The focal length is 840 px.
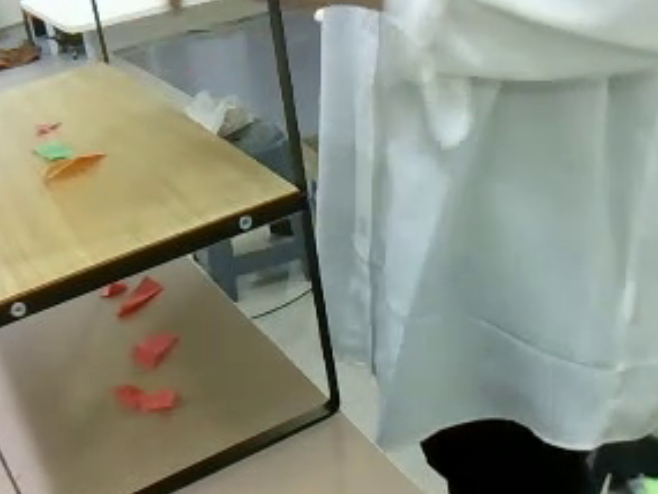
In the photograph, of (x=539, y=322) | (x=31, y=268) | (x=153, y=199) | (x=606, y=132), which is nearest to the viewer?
(x=31, y=268)

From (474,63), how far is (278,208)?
0.470 feet

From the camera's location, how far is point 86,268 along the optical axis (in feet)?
1.348

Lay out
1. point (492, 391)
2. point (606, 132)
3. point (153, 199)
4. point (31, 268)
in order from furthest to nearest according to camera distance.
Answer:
point (492, 391)
point (606, 132)
point (153, 199)
point (31, 268)

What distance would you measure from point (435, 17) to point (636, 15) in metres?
0.114

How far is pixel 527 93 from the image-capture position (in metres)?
0.537

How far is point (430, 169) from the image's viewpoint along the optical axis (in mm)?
583

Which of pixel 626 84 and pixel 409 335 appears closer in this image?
pixel 626 84

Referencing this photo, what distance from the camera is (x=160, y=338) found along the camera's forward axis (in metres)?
0.640

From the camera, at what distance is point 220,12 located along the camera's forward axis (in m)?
1.828

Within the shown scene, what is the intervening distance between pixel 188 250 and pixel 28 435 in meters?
0.218

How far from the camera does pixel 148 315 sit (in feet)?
2.194

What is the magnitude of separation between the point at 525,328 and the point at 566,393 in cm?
5.9

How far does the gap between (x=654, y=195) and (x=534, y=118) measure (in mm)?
95

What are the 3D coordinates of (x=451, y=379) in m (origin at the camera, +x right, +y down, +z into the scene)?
(0.100, 0.109, 0.674)

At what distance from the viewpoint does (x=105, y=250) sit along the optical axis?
1.393 ft

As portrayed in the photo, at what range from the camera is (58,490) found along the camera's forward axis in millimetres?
499

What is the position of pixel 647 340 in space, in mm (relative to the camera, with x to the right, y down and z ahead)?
(231, 67, 570)

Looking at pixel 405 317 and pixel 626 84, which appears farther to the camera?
pixel 405 317

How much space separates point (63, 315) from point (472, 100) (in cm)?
38.7

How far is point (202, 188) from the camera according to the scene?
0.479 metres

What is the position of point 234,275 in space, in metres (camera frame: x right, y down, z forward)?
(-0.268, 0.081, 2.345)

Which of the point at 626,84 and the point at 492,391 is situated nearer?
the point at 626,84
